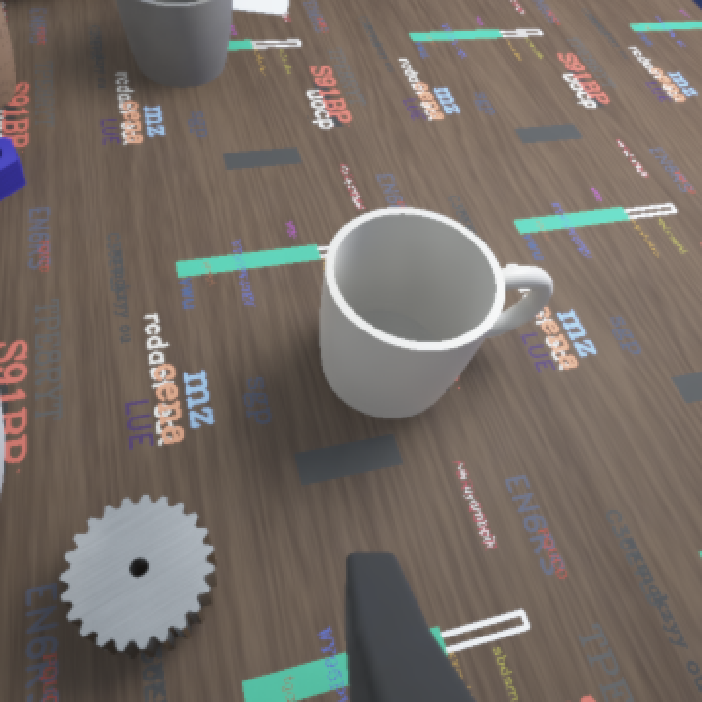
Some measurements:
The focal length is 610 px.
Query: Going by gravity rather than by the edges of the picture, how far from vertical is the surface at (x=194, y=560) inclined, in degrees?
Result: 90
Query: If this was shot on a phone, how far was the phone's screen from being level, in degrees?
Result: 33
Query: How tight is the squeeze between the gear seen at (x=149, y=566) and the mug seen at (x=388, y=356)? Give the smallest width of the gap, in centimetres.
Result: 8.1
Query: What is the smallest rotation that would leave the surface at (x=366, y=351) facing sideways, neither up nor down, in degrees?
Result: 1
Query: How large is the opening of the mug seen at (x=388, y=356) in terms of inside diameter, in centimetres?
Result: 6.5
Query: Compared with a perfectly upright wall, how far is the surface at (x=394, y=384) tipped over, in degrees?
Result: 3
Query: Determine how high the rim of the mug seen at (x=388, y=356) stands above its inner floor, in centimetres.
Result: 6.4
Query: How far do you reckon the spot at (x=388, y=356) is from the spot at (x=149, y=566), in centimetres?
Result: 11.2
